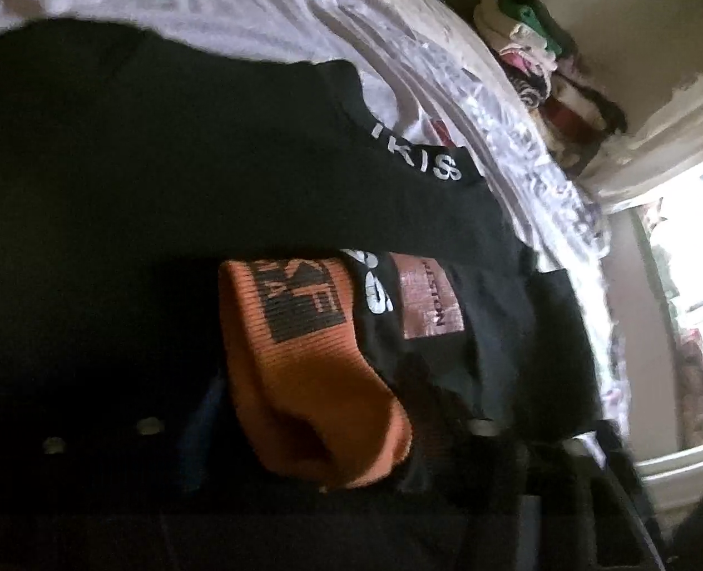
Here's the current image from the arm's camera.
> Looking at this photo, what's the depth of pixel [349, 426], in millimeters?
That's 81 millimeters.
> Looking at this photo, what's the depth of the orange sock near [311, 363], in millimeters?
That's 95 millimeters.
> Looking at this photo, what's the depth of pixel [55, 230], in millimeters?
That's 71 millimeters.
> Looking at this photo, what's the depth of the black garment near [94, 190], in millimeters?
That's 82 millimeters.
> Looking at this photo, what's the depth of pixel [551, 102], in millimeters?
That's 1306 millimeters.
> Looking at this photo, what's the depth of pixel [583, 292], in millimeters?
That's 464 millimeters.
